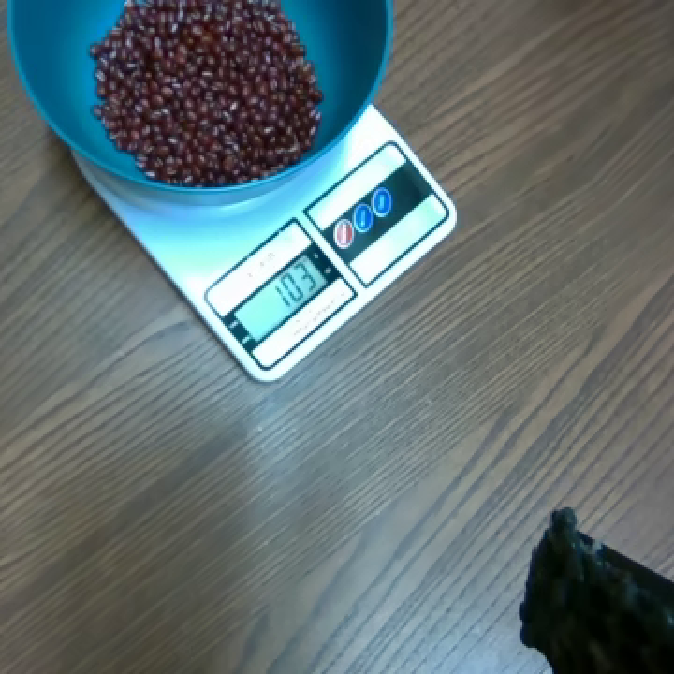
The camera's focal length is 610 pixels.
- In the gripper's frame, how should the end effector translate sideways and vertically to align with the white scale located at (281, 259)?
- right by 1.7 cm, down by 3.6 cm
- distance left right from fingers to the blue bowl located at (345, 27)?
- right by 4.8 cm
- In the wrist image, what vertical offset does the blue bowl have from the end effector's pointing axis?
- up by 7.9 cm
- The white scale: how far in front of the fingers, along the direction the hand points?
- 25.0 cm
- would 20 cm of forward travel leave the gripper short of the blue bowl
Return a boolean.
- true
